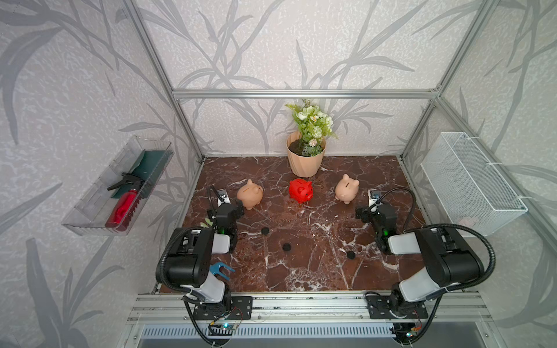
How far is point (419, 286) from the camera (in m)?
0.572
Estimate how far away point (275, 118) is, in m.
1.089
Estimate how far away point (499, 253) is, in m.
0.703
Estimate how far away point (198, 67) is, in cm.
88.7
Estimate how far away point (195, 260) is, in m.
0.464
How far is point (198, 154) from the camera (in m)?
1.224
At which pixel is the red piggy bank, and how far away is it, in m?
(300, 190), 0.956 m
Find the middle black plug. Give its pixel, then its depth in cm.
(286, 247), 89.9 cm
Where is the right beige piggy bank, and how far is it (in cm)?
(346, 188), 97.4 cm
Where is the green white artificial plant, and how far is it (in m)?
(312, 124), 0.932 m
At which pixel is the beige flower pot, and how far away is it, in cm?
(306, 157), 98.2 cm
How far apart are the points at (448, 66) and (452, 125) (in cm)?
24.6
